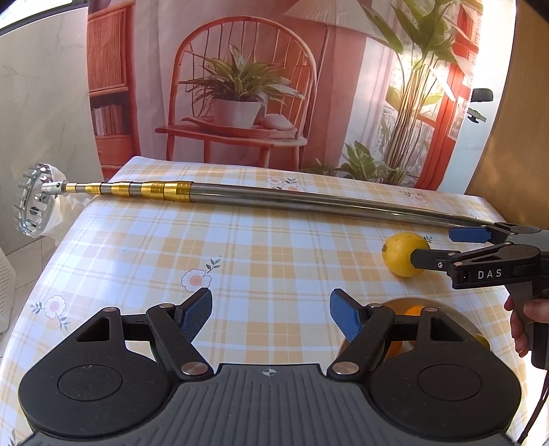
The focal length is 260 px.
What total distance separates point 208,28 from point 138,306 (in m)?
0.679

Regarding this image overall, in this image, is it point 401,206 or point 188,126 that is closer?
point 401,206

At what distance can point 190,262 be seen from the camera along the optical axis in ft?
0.898

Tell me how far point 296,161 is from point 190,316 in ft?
2.374

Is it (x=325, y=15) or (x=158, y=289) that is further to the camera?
(x=325, y=15)

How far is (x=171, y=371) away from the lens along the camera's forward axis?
60 millimetres

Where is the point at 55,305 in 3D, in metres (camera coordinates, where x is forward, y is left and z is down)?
(0.197, 0.231, 0.079)

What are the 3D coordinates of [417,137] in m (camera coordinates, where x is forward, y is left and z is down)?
(0.663, -0.458, -0.292)

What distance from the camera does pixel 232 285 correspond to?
25.9 cm

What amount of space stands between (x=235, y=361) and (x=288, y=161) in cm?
66.7

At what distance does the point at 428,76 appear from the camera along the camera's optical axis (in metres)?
0.535

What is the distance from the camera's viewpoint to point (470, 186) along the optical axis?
1.934ft

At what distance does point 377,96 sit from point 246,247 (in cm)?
60.8

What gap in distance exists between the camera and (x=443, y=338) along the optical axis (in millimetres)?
74

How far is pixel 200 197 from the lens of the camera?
34.9cm

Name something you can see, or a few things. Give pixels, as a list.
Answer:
- orange (413, 310)
- bowl (443, 305)

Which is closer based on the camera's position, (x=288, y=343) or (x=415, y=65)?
(x=288, y=343)

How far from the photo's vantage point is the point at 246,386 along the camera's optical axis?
0.053 metres
